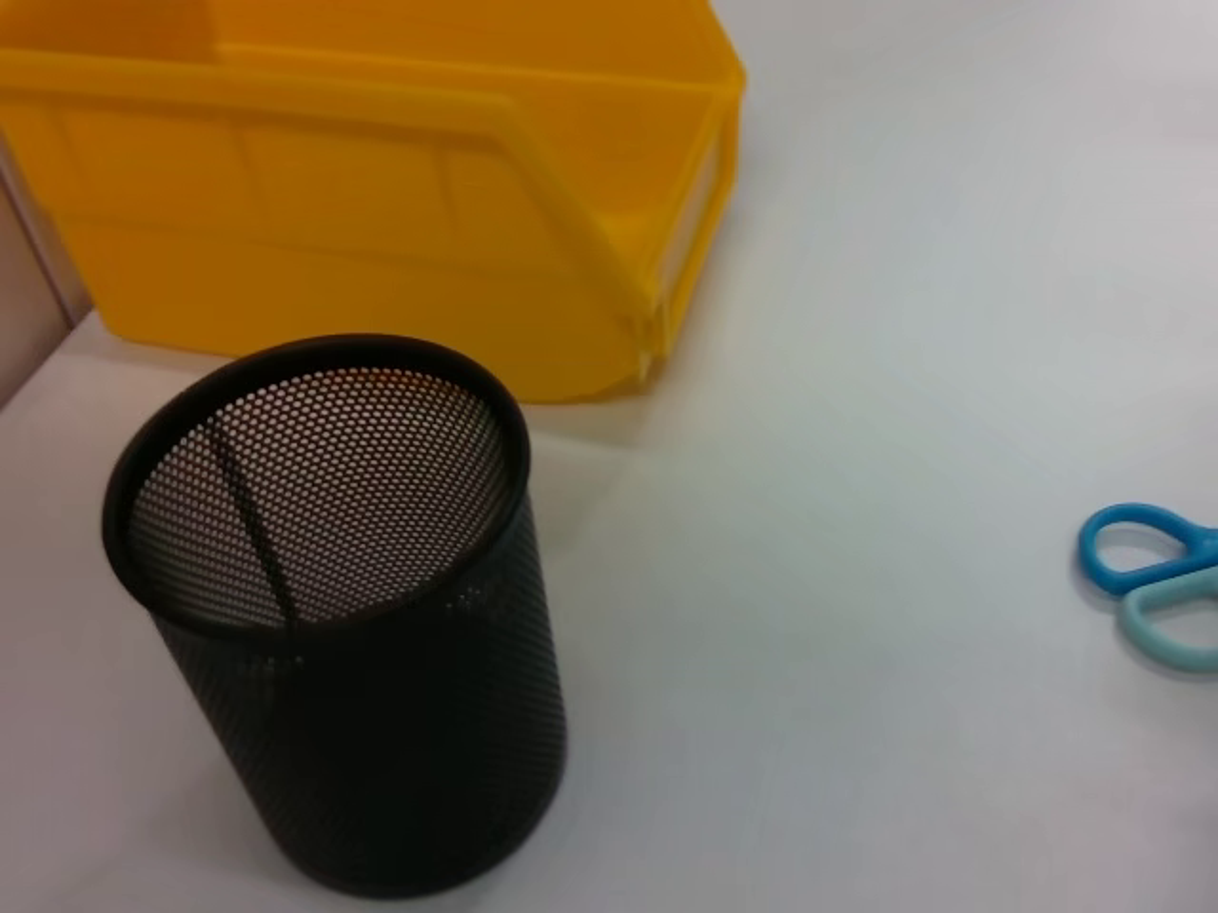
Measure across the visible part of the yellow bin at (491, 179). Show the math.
Physical span ≈ 22.8 cm
Edges: (39, 200), (726, 200)
Span in pixels = 726 − 39 = 687 px
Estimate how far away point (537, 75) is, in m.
0.425
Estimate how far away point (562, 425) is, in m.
0.382
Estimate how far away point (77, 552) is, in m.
0.358
